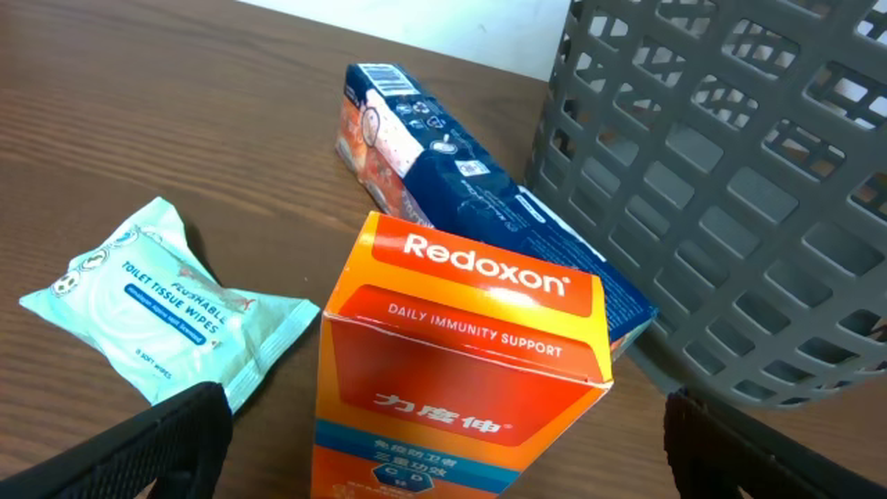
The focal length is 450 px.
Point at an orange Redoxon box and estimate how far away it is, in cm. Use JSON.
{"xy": [466, 344], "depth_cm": 10.2}
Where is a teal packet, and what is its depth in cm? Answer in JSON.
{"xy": [183, 331], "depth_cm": 19.8}
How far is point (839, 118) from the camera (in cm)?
15.7
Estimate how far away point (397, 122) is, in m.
0.29
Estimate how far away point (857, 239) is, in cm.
16.8
